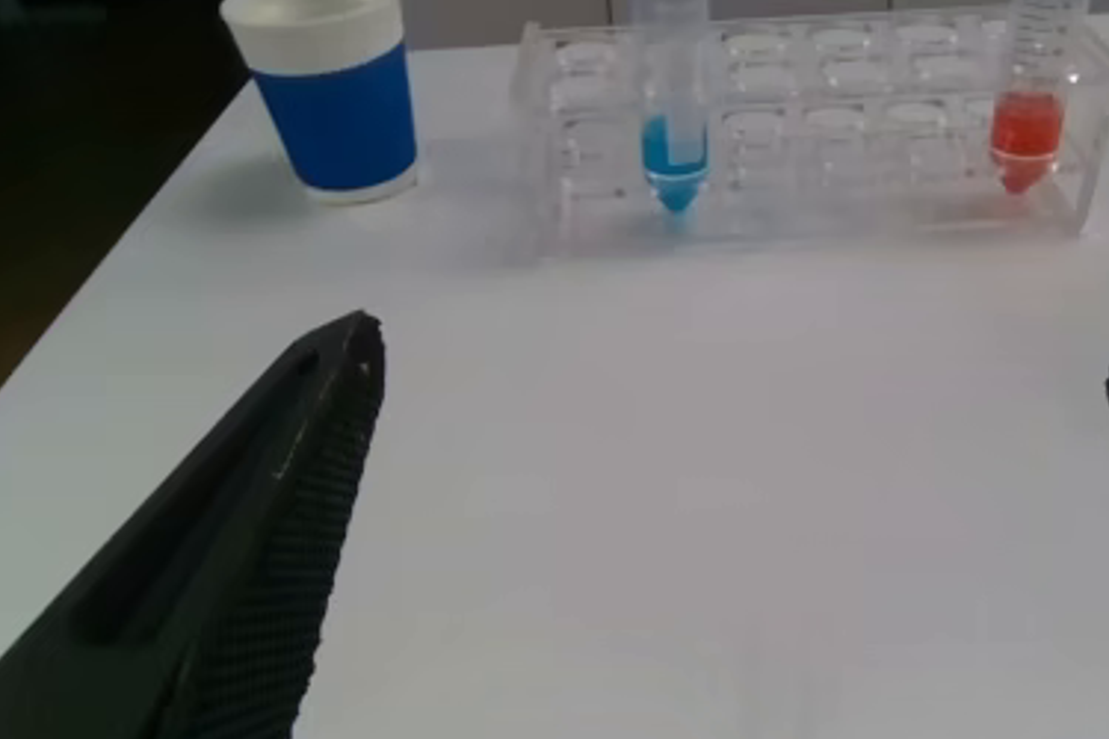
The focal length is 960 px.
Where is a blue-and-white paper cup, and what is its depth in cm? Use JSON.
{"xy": [303, 51], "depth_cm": 40.3}
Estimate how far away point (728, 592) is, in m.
0.28
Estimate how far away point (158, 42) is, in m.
2.69
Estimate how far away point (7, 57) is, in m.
2.69
